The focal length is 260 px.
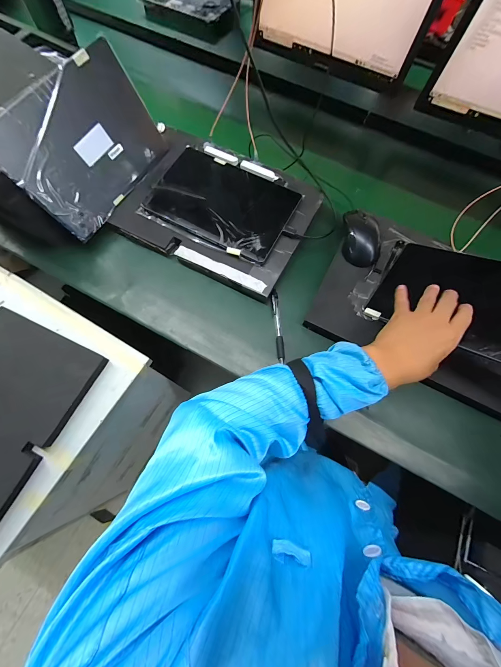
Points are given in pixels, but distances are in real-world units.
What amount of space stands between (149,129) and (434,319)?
0.582 meters

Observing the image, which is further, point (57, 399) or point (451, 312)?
point (57, 399)

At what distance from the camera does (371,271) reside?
1.483 ft

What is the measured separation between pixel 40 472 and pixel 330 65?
1.022 meters

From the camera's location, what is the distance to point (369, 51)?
53.3 centimetres

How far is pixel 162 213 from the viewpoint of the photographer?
47.5 cm

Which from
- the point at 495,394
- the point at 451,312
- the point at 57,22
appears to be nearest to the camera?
the point at 451,312

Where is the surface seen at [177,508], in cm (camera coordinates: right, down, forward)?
(-5.3, 12.7, 18.8)

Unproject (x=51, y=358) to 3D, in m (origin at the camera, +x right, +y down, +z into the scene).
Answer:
(-0.398, 0.050, 0.520)

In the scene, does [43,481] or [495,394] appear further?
[43,481]

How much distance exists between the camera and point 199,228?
18.32 inches

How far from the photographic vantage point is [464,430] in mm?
405

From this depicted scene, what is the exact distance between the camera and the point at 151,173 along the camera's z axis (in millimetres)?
497

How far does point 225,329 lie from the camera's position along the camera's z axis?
17.72 inches

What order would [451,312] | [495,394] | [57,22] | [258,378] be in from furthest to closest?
[57,22], [495,394], [451,312], [258,378]

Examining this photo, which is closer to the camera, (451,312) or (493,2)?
(451,312)

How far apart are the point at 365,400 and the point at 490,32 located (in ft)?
2.152

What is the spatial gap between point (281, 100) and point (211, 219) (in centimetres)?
64.5

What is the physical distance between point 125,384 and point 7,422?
20.2 centimetres

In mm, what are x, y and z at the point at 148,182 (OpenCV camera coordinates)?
(-193, -285, 490)

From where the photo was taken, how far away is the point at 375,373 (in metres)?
0.306

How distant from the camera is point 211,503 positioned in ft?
0.659

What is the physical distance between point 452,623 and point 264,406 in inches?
8.86
